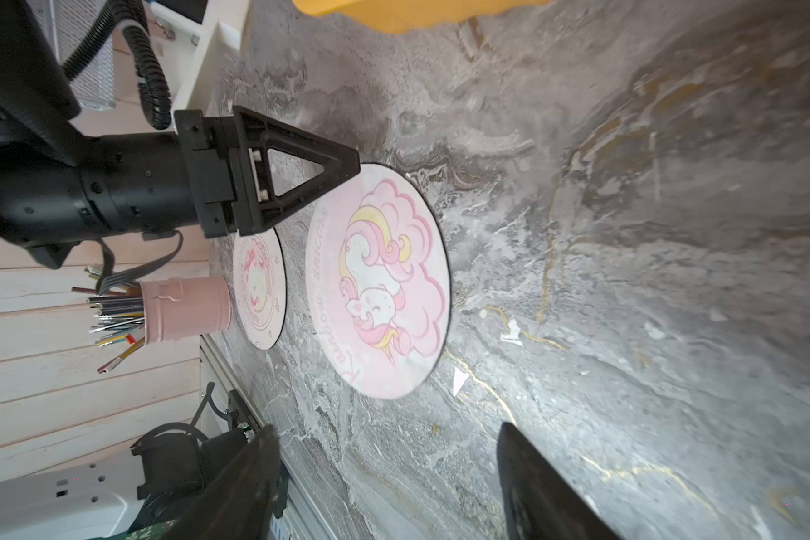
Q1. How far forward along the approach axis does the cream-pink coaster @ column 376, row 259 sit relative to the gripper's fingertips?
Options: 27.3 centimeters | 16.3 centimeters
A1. 16.3 centimeters

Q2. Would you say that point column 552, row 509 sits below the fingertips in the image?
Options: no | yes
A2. yes

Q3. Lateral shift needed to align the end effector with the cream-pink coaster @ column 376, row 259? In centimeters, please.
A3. 1.6 centimeters to the left

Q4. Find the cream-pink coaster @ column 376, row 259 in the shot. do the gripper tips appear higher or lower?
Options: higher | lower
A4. lower

